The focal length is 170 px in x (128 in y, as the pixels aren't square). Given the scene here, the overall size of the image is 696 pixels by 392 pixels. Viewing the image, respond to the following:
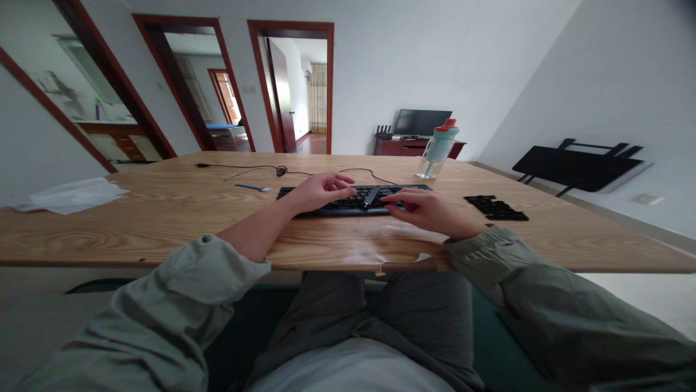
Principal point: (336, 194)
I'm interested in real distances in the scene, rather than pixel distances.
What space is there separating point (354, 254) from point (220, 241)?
0.627 feet

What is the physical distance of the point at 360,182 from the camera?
1.793ft

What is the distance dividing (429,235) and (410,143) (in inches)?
96.49

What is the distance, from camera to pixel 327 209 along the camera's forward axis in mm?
378

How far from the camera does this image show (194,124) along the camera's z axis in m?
2.234

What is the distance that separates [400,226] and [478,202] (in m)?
0.268

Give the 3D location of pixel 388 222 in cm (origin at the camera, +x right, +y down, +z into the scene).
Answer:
(10.9, 8.0, 35.5)

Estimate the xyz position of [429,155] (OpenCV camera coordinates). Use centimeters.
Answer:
(31.0, -17.0, 56.1)

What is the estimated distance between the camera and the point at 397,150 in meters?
2.341

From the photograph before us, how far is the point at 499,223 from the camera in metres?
0.360

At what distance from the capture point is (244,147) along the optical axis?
16.762 feet

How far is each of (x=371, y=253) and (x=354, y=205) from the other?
146 millimetres

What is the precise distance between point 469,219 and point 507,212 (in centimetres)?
26.5

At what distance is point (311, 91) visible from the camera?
4843 millimetres

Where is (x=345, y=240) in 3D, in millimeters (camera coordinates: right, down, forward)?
(16, 112, 301)

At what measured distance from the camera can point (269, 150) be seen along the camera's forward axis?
2.555 m

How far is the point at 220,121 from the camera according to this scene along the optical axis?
5.669 meters
